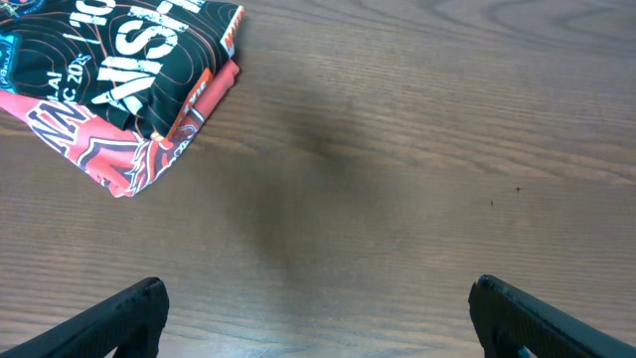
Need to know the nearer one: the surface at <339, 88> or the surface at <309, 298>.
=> The surface at <309, 298>
